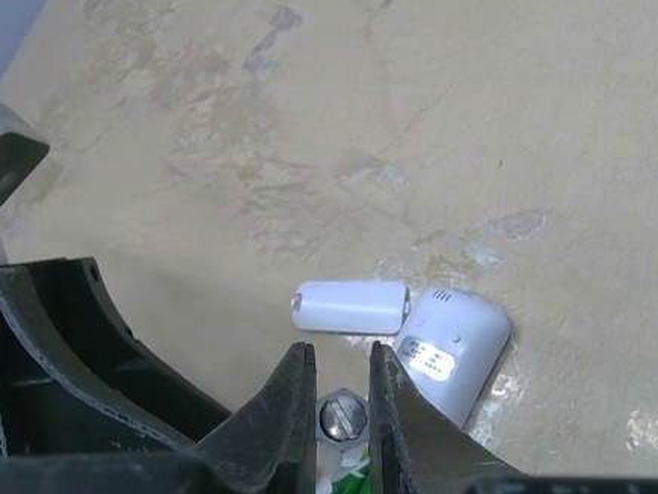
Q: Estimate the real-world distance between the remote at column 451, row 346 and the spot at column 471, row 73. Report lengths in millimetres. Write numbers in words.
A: One hundred sixty-three millimetres
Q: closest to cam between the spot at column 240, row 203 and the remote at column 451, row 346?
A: The remote at column 451, row 346
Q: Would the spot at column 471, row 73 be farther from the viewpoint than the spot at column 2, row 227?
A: No
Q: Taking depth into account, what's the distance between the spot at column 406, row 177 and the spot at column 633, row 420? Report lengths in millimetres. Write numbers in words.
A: One hundred sixty-five millimetres
